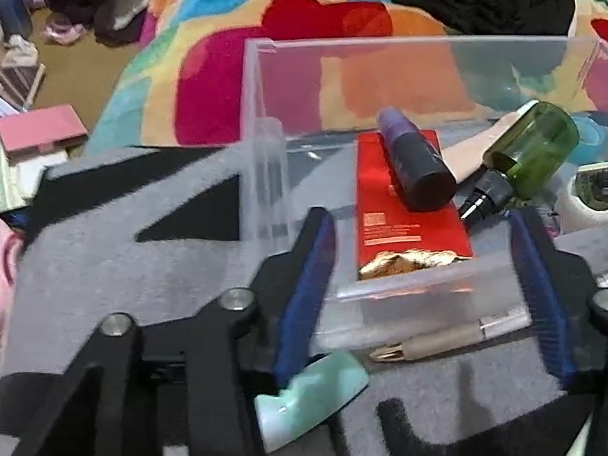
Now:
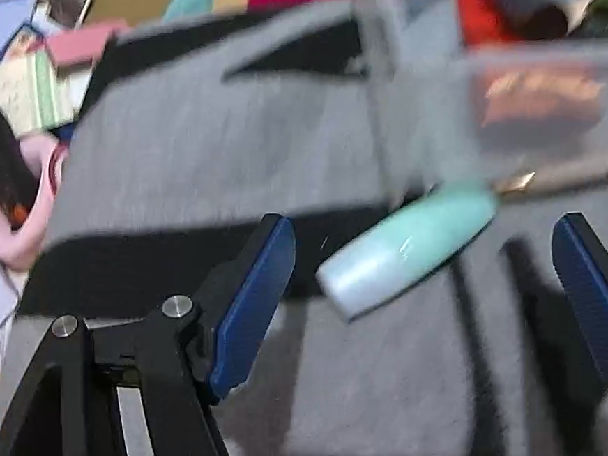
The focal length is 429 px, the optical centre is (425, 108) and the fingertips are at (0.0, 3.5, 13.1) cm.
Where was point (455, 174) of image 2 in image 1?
[335, 345]
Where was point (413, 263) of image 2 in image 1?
[289, 427]
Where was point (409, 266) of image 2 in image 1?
[286, 428]
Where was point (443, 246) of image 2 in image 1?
[317, 412]
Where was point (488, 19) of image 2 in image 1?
[382, 173]
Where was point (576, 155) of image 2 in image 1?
[449, 326]
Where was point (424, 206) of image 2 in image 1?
[300, 378]
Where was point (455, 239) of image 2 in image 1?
[329, 406]
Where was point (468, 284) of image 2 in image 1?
[343, 440]
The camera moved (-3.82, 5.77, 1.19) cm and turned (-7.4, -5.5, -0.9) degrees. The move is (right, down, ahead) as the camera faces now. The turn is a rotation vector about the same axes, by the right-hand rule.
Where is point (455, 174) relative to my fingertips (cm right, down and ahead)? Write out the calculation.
Same point in image 1: (335, 345)
Lens distortion: too large to triangulate
Depth ≈ 17.1 cm
Right of the camera = (x − centre x) × depth / focal length = (455 − 425) × 17.1 / 429 = 1.2 cm
Down from the camera = (y − centre y) × depth / focal length = (174 − 108) × 17.1 / 429 = 2.6 cm
From the fingertips = (right, down, depth) − fingertips = (1.2, 2.6, 17.1) − (0.0, 3.5, 13.1) = (1.2, -0.9, 4.0) cm
Is that point where the fingertips would close? no
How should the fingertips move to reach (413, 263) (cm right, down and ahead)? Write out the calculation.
Same point in image 1: (289, 427)
Lens distortion: too large to triangulate
Depth ≈ 14.3 cm
Right of the camera ≈ -0.4 cm
Down from the camera ≈ 5.4 cm
From the fingertips = (right, down, depth) − fingertips = (-0.4, 5.4, 14.3) − (0.0, 3.5, 13.1) = (-0.4, 1.9, 1.2) cm
Is that point where the fingertips would close? no
